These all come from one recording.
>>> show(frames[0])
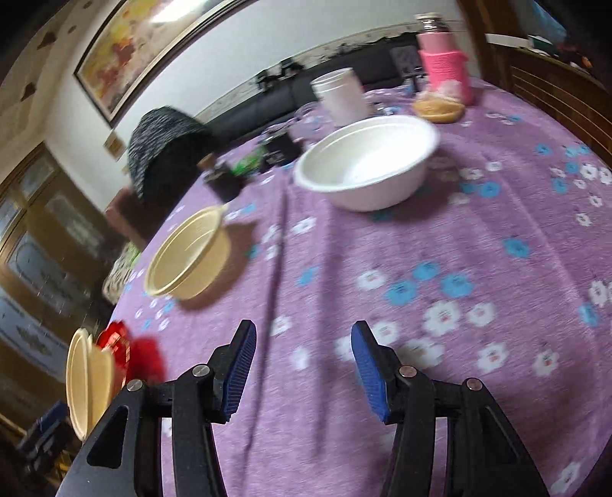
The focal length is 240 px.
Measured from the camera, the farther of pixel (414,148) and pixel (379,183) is pixel (414,148).
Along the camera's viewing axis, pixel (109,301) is 204.2 cm out.
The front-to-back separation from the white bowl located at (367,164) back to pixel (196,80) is 97.3 cm.
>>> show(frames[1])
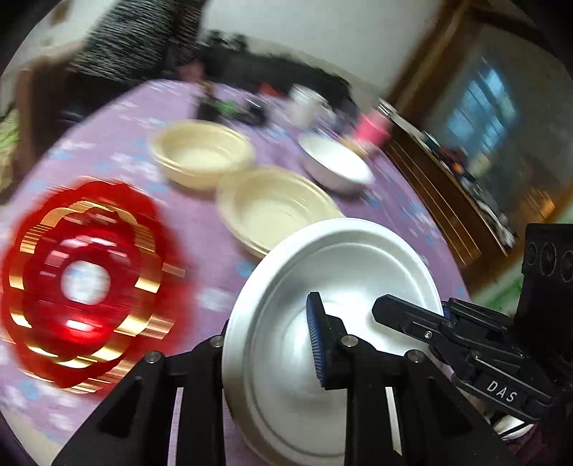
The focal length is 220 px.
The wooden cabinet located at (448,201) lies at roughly 89.6 cm from the camera.
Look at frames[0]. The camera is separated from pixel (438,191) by 19.3 cm.
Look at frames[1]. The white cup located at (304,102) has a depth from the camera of 49.7 cm.
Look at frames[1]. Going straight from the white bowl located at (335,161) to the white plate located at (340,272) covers 37.7 cm.
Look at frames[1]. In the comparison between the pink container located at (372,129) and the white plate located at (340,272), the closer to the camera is the white plate.
